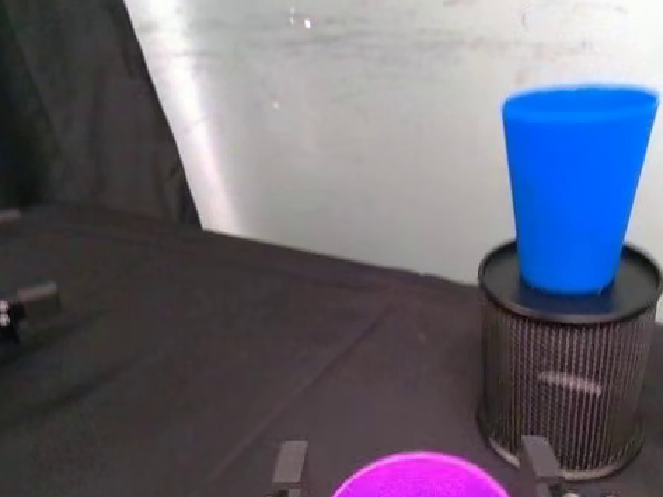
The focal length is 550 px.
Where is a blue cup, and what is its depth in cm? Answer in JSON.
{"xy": [576, 140], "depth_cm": 20.9}
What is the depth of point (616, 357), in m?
0.239
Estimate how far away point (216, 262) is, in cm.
53.7
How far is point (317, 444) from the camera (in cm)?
31.7
